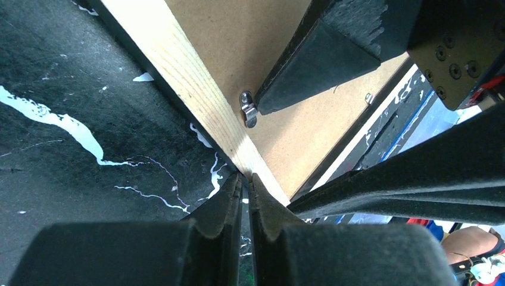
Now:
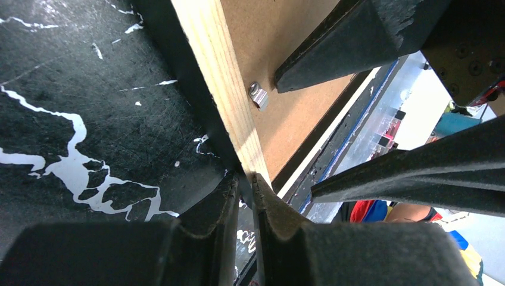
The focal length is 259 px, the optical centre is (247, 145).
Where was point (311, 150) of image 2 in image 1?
[359, 134]
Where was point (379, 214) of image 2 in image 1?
hidden
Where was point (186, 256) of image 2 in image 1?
on the gripper
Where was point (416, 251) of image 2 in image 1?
on the gripper
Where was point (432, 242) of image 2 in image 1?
on the gripper
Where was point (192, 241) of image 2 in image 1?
on the gripper
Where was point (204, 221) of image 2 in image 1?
on the gripper
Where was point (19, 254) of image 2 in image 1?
on the gripper
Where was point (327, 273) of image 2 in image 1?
on the gripper
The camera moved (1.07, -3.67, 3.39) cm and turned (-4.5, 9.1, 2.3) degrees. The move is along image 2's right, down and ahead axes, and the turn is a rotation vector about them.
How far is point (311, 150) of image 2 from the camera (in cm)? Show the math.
In image 1: (359, 134)
Lens distortion: small
Without the rotation = (359, 134) rotated by (4.5, -9.1, -2.3) degrees = (313, 111)
Shift in y = 111 − 150 = -39 px
Pixels from centre = 111 − 145 = -34 px
Depth = (focal length × move down − pixels from centre × move ahead) ÷ shift = (259 × (-3.67) − (-34) × 3.39) ÷ (-39) = (-950.53 − (-115.26)) ÷ (-39) = -835.27 ÷ (-39) = 21.4 cm
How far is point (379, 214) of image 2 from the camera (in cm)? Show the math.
In image 1: hidden, so can't triangulate
Estimated depth ≈ 111.4 cm
